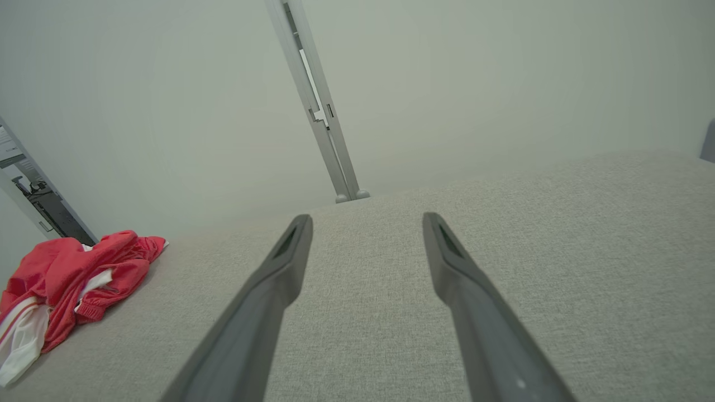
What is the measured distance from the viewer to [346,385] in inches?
8.25

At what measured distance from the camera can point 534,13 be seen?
1.887 ft

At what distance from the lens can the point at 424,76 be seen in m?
0.66

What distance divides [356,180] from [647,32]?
0.76 metres

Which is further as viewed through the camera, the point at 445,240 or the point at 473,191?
the point at 473,191

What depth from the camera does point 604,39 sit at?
1.908ft

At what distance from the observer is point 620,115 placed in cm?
64.9

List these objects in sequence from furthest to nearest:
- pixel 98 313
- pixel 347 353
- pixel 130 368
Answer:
pixel 98 313
pixel 130 368
pixel 347 353

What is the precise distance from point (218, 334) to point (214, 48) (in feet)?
2.67

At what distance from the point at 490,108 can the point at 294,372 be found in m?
0.70

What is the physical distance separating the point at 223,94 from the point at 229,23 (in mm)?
174

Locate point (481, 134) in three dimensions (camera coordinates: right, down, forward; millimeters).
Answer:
(321, -170, 707)

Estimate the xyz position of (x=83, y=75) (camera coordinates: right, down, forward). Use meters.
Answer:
(-0.778, -0.356, 0.744)

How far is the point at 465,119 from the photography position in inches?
27.33

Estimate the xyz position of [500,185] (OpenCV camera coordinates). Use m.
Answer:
(0.208, -0.022, 0.397)

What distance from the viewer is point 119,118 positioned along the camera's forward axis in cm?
79.6

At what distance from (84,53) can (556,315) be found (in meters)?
1.15

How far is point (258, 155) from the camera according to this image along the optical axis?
0.81 m

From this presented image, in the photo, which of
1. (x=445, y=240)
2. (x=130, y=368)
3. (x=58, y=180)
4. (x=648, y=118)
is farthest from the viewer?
(x=58, y=180)

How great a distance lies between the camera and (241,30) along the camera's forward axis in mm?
657

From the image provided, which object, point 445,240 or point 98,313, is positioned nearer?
point 445,240

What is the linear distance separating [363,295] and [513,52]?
649 millimetres

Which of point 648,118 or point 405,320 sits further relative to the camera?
point 648,118
